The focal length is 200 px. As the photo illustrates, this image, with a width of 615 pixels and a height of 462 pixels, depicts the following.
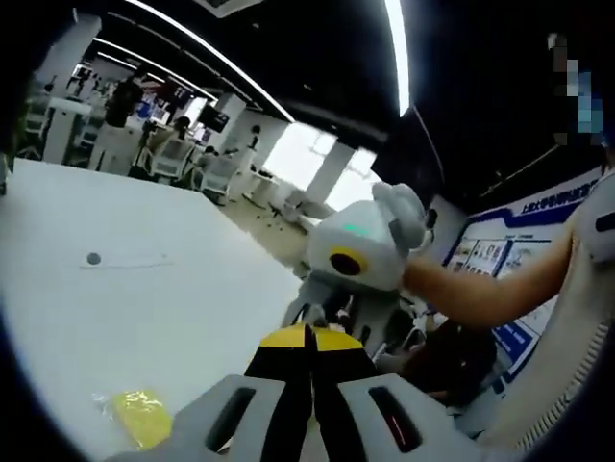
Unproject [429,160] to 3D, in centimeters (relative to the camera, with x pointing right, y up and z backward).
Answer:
(60.0, 36.1, -86.5)

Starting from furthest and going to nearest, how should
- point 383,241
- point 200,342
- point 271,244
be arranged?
point 271,244, point 200,342, point 383,241

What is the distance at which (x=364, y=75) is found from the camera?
231.3 cm

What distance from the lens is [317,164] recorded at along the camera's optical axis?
5.068 m

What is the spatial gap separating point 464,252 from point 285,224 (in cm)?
389.9

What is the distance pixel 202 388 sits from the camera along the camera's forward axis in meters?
0.220

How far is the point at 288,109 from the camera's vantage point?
4.719 metres

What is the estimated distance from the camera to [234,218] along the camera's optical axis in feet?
11.339

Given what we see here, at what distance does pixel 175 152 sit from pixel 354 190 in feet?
13.006

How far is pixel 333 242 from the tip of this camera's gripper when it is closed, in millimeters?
48

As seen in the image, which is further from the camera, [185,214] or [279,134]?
[279,134]

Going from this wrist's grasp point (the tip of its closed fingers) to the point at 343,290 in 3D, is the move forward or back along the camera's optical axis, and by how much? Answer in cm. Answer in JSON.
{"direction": "forward", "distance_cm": 5.0}

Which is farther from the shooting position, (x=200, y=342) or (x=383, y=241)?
(x=200, y=342)

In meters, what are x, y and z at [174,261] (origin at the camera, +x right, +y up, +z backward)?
(-0.374, -0.082, -0.462)

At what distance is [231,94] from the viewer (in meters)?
4.999

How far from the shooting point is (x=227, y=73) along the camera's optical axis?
3718 millimetres

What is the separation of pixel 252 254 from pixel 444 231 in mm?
4524

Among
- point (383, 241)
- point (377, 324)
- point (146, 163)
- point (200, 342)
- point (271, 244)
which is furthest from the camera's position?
point (271, 244)

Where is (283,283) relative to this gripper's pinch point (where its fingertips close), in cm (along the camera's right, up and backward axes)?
(-9.6, -13.9, -59.6)

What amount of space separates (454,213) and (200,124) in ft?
18.206

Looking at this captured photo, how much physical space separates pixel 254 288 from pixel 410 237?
21.39 inches

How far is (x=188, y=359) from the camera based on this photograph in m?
0.255

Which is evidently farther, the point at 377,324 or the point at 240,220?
the point at 240,220

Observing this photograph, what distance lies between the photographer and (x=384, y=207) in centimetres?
14.1

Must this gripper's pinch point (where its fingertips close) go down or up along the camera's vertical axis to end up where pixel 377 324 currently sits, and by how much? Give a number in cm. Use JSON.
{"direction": "down", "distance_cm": 2.4}

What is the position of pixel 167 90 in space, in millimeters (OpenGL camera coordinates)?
(-2145, 2095, -1907)

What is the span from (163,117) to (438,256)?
233.62 inches
